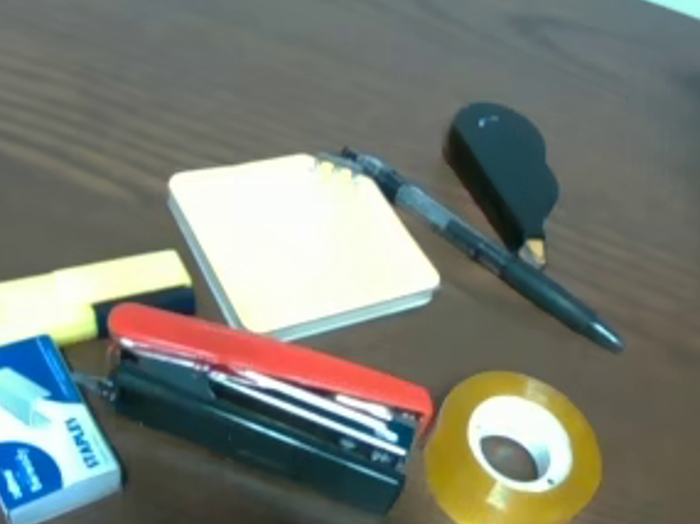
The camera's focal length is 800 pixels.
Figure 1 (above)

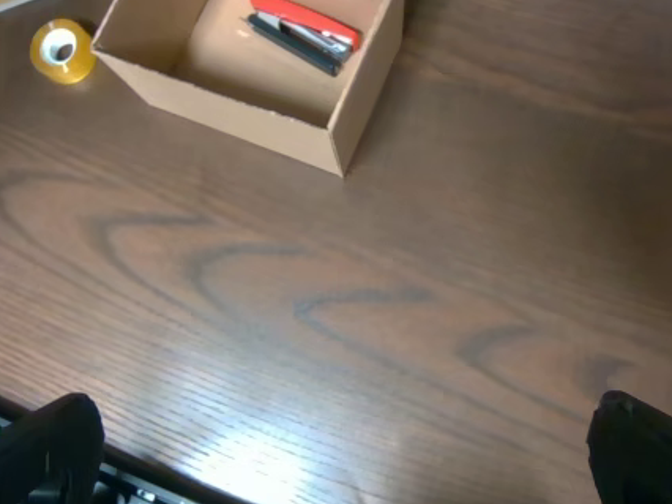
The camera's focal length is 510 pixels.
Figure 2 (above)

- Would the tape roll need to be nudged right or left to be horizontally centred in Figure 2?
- right
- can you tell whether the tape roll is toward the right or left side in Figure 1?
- right
